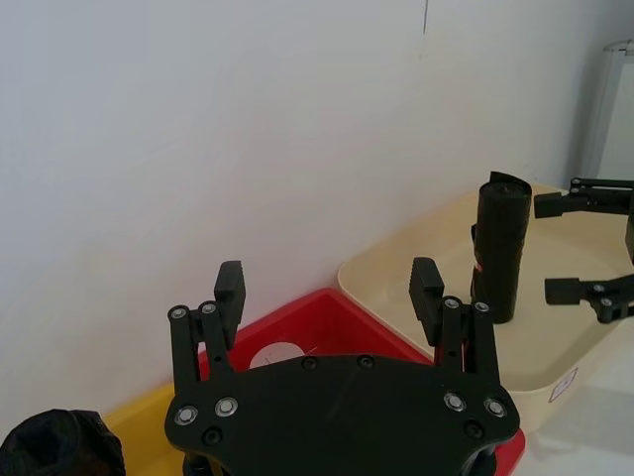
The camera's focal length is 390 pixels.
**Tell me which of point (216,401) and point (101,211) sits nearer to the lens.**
point (216,401)

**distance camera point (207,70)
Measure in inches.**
11.7 in

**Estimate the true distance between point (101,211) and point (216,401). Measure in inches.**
9.1 in

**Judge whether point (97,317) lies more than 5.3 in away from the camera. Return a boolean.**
true

